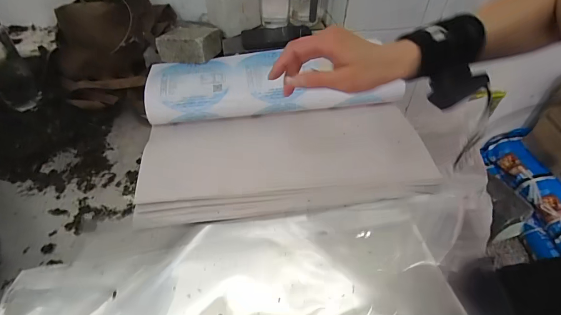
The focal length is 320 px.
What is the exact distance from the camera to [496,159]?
4.521ft

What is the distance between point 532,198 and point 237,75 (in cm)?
124.8

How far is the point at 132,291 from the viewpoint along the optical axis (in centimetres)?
35.6

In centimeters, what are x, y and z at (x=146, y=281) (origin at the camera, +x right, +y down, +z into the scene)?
(-15.5, 14.5, 36.4)

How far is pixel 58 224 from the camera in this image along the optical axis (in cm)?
45.3

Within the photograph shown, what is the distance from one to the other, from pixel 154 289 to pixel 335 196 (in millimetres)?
281

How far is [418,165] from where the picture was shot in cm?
53.6

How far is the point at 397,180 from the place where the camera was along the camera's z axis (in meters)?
0.521

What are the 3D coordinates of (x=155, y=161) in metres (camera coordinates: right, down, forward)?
(-0.208, 0.008, 0.528)

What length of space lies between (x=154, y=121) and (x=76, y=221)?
213 millimetres

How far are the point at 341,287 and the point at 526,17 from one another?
372mm

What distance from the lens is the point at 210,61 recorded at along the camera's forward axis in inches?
25.32

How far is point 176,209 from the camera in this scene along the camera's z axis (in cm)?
46.5

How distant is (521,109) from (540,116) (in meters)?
0.086

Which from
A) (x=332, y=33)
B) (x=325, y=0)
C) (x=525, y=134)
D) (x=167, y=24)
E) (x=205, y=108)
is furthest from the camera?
(x=525, y=134)

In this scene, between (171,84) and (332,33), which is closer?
(332,33)

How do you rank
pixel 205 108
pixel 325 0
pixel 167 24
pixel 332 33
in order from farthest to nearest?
pixel 325 0 → pixel 167 24 → pixel 205 108 → pixel 332 33

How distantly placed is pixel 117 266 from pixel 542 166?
62.44 inches

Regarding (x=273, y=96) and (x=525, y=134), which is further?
(x=525, y=134)

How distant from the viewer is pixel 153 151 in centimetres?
54.3

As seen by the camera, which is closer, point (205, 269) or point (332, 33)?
point (332, 33)

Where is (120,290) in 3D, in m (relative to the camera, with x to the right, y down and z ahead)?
(-0.180, 0.150, 0.353)

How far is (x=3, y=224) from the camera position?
451 mm
